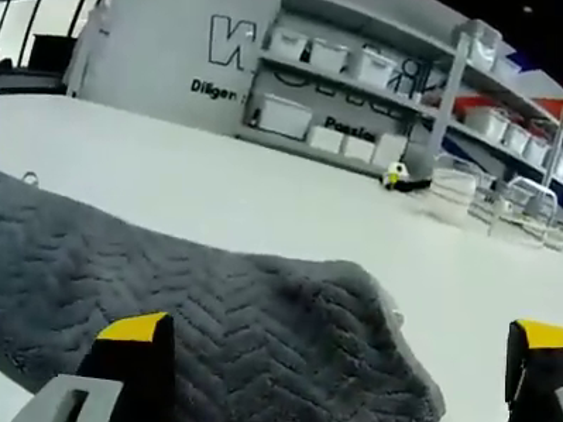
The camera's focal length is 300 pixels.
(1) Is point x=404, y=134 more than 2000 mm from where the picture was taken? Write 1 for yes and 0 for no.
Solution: 1
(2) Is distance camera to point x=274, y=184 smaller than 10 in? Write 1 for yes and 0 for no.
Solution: 0
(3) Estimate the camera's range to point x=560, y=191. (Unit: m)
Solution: 2.756 m.
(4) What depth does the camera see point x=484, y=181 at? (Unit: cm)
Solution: 226.0 cm.
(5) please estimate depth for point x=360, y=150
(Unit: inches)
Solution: 86.2 in.
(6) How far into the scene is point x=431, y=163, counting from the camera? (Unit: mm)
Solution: 2014 mm.
